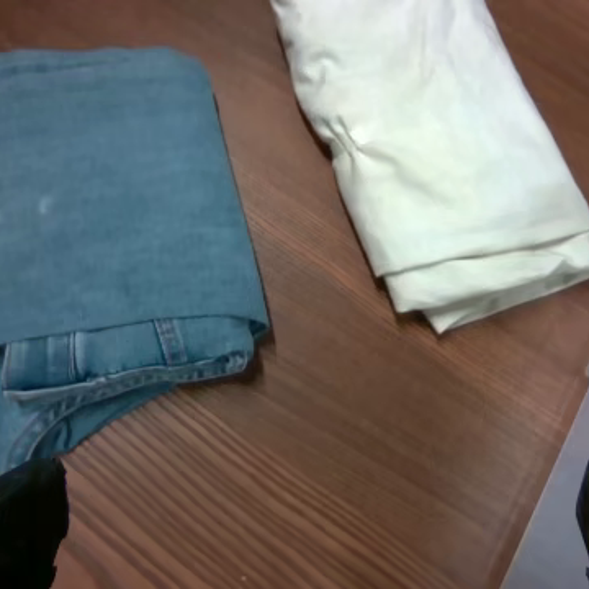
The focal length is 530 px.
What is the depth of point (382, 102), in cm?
38.3
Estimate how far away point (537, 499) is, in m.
0.376
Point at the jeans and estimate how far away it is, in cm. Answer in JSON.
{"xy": [113, 311], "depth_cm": 30.7}
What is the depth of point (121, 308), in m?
0.308
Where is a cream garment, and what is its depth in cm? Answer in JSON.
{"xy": [468, 211], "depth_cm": 37.0}
